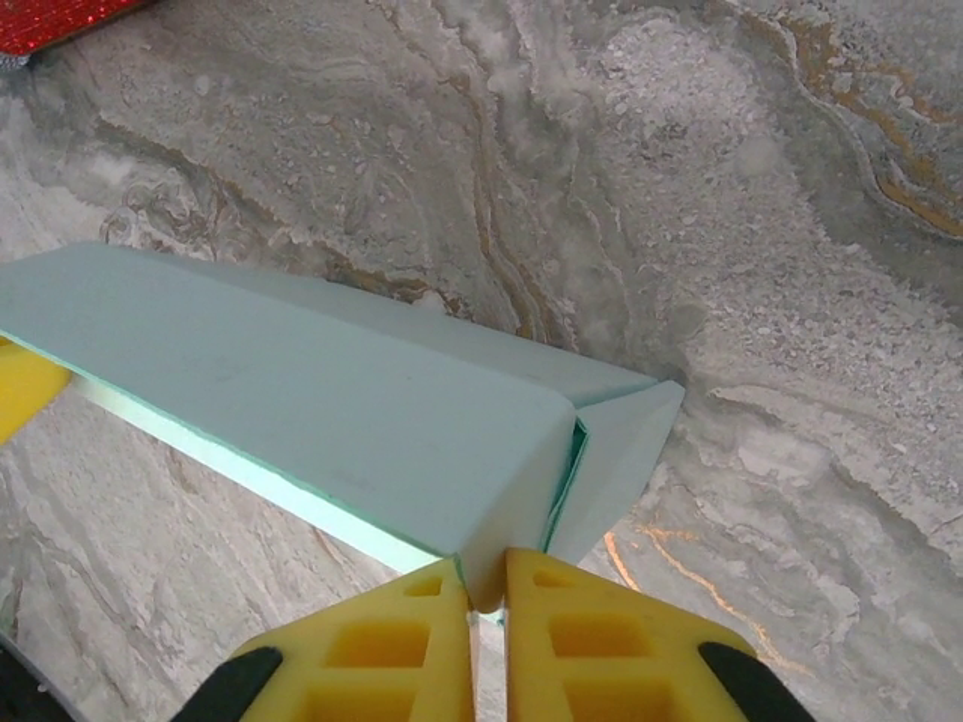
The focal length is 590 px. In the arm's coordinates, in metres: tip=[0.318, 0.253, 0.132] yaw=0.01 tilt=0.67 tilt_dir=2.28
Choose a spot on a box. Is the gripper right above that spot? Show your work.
Box: pixel (303, 391)
Going straight down, the gripper lands at: (573, 529)
Error right in the image ≈ -0.043 m
Error up in the image ≈ 0.031 m
Image right, in the arm's axes = (cos(yaw), sin(yaw)) = (cos(0.01), sin(0.01)) = (1.000, 0.010)
Image up, in the arm's axes = (-sin(yaw), cos(yaw)) = (-0.010, 1.000)
Move = error right * image right + error up * image up = -0.043 * (1.000, 0.010) + 0.031 * (-0.010, 1.000) = (-0.043, 0.031) m
Goal = tip + move = (0.318, 0.253) + (-0.043, 0.031) = (0.275, 0.284) m
Distance to move = sqrt((-0.043)^2 + 0.031^2) = 0.053 m
Lined up (within 0.02 m)? 0.053 >= 0.02, so no
